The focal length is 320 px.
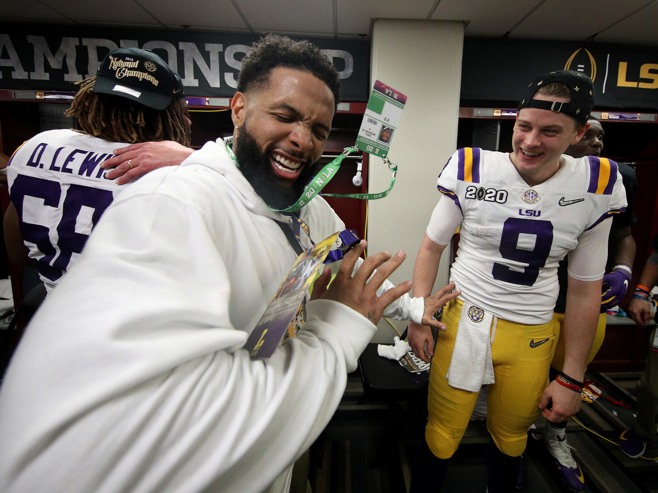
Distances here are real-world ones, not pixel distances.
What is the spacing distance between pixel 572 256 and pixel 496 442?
0.83 metres

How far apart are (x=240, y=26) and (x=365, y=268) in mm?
2701

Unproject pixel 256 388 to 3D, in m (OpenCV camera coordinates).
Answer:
(-0.10, 0.19, 0.43)

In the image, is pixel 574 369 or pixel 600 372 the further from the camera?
pixel 600 372

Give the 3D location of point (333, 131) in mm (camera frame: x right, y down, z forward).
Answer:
(39, -1129, 3088)

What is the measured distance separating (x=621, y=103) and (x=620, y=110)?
0.17 ft

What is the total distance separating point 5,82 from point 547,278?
12.5ft

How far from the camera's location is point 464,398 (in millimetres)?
1277

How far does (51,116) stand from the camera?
2.68 meters

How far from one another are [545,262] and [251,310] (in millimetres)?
1197

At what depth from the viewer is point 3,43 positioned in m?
2.38

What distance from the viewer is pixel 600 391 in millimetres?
2550

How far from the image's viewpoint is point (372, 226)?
2.71m

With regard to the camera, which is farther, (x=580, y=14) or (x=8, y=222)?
(x=580, y=14)

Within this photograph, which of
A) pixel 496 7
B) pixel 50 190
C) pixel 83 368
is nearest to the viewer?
pixel 83 368

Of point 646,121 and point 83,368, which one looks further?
point 646,121

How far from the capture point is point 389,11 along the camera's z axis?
232 centimetres

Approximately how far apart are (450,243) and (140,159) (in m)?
2.61

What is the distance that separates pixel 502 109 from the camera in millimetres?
2622

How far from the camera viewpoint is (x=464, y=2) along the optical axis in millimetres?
2224

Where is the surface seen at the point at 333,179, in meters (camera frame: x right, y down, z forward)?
(0.04, -0.70, 3.27)

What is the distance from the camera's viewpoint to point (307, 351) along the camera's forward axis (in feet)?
1.75

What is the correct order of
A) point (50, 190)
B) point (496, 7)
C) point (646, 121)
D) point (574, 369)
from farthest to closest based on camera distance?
point (646, 121)
point (496, 7)
point (574, 369)
point (50, 190)
